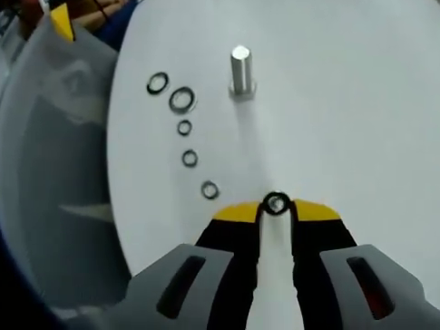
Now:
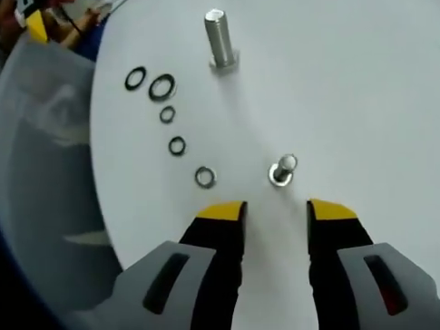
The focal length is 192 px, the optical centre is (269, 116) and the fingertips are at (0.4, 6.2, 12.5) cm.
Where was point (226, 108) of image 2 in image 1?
[239, 132]
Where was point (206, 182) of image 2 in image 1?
[211, 194]
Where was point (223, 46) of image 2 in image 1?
[244, 79]
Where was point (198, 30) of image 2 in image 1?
[222, 51]
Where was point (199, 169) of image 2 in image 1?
[206, 183]
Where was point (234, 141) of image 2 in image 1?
[241, 165]
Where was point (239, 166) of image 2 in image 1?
[242, 186]
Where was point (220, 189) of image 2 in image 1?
[222, 202]
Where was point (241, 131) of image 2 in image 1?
[249, 157]
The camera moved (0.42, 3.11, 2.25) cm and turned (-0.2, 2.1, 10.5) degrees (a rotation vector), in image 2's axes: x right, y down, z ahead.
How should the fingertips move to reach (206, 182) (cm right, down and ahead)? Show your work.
Same point in image 1: (211, 194)
Lens distortion: too large to triangulate
Depth by eye ≈ 14.7 cm
Right of the camera ≈ -5.3 cm
Down from the camera ≈ 5.5 cm
Offset = (right, down, depth) − fingertips = (-5.3, 5.5, 14.7) − (0.4, 6.2, 12.5) = (-5.7, -0.7, 2.2) cm
Between the fingers? no
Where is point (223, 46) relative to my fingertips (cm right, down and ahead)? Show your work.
Same point in image 1: (244, 79)
Lens distortion: too large to triangulate
Depth by eye ≈ 16.6 cm
Right of the camera ≈ -4.3 cm
Down from the camera ≈ -6.5 cm
Offset = (right, down, depth) − fingertips = (-4.3, -6.5, 16.6) − (0.4, 6.2, 12.5) = (-4.7, -12.7, 4.1) cm
Between the fingers? no
